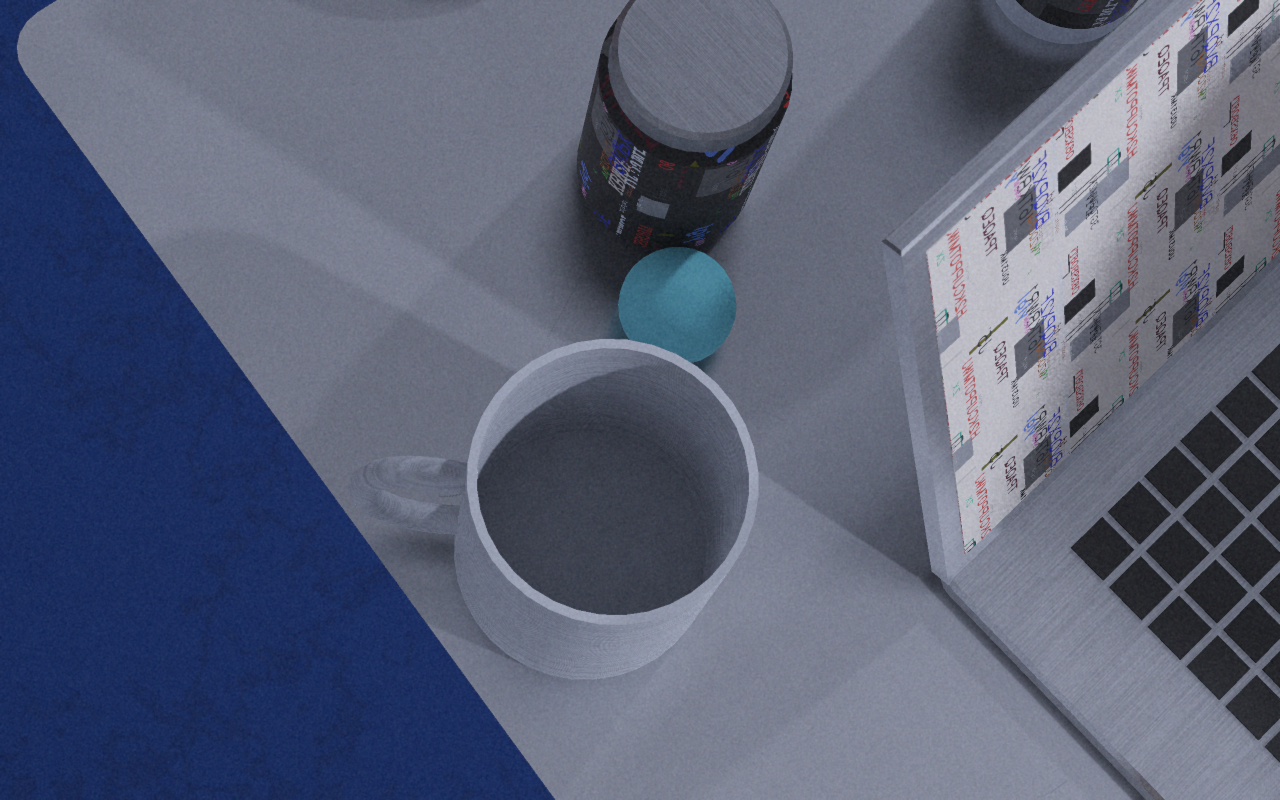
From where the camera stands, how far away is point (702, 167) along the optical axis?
879mm

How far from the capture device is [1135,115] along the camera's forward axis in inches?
32.00

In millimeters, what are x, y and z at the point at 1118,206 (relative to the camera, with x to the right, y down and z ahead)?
(149, -60, 845)

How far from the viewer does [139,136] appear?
3.158ft

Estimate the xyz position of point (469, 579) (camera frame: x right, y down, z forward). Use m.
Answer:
(-0.056, 0.059, 0.893)

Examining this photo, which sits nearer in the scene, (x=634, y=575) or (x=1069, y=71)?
(x=1069, y=71)

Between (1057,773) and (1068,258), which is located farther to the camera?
(1057,773)

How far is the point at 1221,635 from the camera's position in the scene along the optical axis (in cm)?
94.5

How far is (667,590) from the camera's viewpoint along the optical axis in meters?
0.937

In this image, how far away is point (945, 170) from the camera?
3.249 feet

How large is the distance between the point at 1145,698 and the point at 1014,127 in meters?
0.252

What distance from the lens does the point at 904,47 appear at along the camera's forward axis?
100.1 centimetres

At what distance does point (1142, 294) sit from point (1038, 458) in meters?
0.068

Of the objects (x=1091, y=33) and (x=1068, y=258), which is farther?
(x=1091, y=33)

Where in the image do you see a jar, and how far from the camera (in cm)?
[683, 116], 86.1 cm

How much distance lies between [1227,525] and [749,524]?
8.31 inches

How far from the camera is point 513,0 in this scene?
99.0 cm

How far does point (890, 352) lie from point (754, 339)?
0.162 ft
